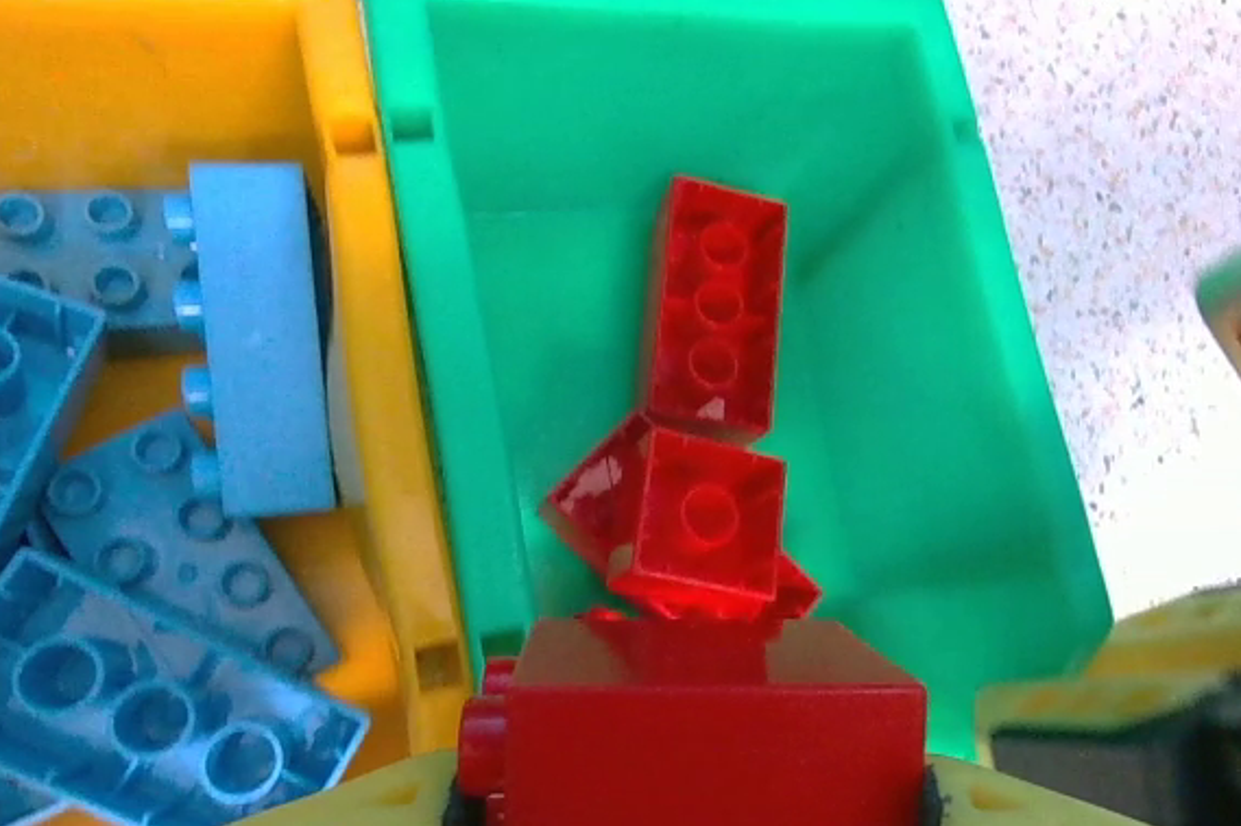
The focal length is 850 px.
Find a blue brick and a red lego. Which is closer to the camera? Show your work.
Blue brick: at (40, 338), depth ≈ 16.6 cm
Red lego: at (718, 249), depth ≈ 21.4 cm
Depths: 16.6 < 21.4
Closer: blue brick
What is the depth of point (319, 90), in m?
0.143
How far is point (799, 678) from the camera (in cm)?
8.0
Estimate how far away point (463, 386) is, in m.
0.138
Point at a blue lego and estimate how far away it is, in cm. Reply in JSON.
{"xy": [166, 731], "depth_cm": 15.1}
